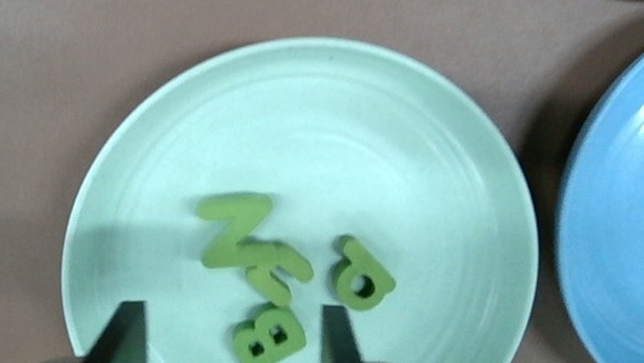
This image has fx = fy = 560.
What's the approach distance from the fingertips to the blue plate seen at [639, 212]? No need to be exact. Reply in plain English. For the fingertips to be even with the blue plate seen at [639, 212], the arm must advance 9 cm.
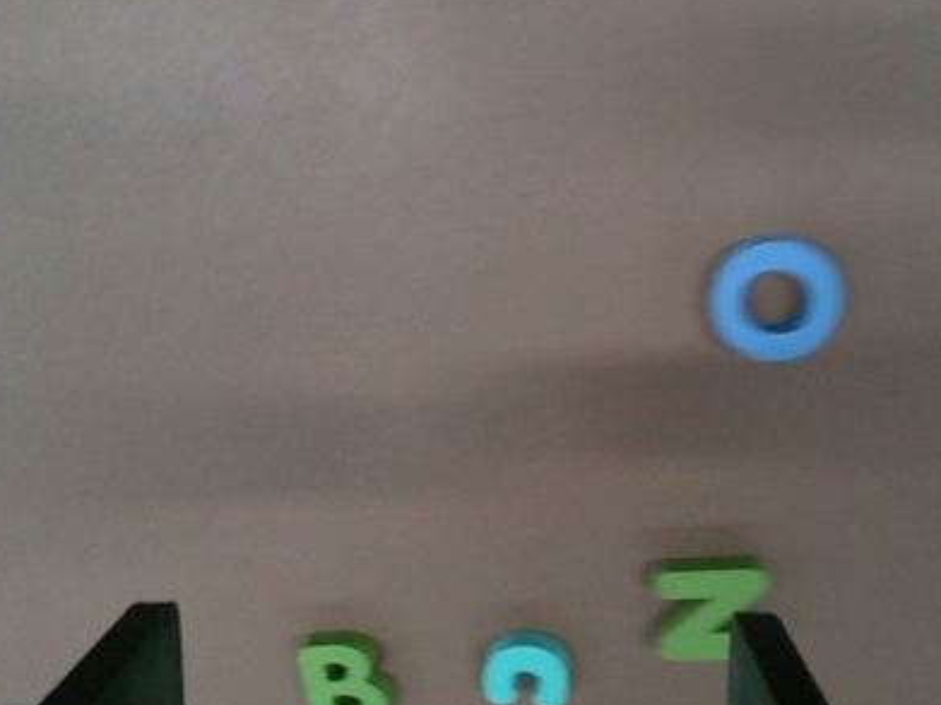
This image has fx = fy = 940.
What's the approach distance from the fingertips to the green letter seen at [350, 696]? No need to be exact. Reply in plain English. For the fingertips to be even with the green letter seen at [350, 696], the arm must advance 13 cm.
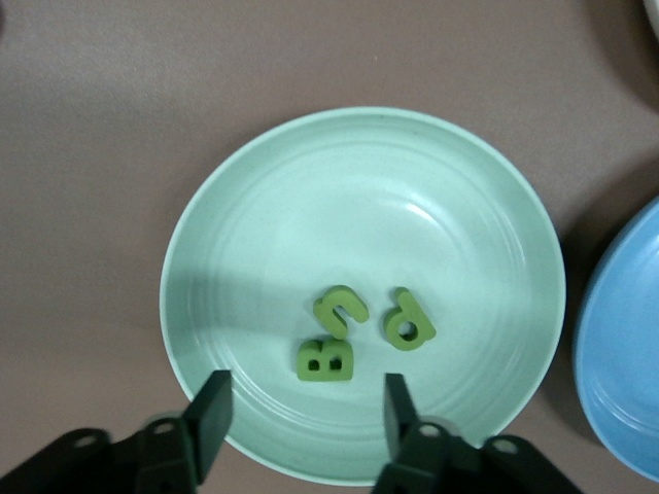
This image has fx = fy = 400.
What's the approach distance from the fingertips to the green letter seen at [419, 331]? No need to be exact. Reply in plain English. For the fingertips to be even with the green letter seen at [419, 331], the arm must advance 5 cm.
